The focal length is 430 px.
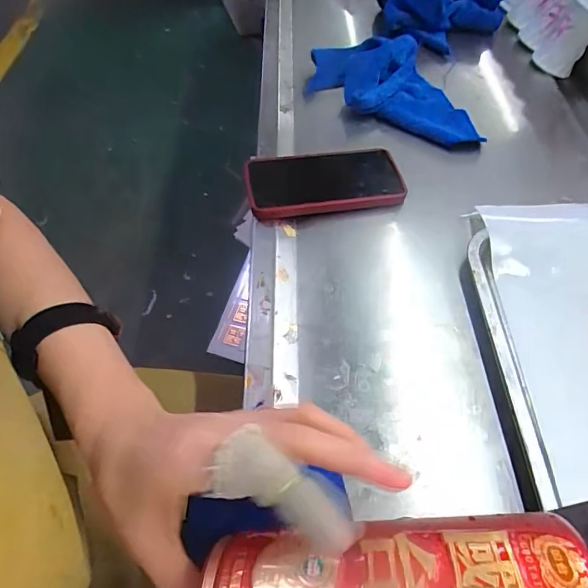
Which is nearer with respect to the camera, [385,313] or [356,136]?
[385,313]

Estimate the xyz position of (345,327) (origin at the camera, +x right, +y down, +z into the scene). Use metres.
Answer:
(0.046, 0.030, 0.384)

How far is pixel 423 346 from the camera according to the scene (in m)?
0.37

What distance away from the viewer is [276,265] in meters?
0.41

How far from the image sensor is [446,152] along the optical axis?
0.53 meters

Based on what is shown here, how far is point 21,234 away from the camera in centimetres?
34.2

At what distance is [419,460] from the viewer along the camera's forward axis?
32.1 cm

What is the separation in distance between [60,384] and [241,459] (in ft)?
0.51

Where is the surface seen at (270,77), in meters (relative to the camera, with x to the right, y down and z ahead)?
(-0.040, -0.374, 0.746)

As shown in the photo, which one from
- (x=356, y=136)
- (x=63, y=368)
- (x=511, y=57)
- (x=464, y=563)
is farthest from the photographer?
(x=511, y=57)

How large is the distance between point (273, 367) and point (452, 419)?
14.8 centimetres

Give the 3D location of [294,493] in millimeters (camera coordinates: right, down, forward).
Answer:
(0, 84, 182)

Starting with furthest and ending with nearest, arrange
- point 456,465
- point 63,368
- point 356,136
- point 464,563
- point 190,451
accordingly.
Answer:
point 356,136, point 456,465, point 63,368, point 190,451, point 464,563

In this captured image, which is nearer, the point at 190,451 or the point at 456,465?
the point at 190,451

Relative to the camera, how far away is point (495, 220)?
0.44 m

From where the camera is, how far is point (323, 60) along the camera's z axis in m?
0.60

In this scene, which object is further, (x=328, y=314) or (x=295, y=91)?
(x=295, y=91)

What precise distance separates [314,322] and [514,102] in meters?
0.54

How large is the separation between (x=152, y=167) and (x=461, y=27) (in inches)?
53.52

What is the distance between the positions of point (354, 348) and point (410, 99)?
1.231ft

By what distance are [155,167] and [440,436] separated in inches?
67.05

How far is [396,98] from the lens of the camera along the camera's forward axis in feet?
1.86

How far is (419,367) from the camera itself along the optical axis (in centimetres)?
36.1
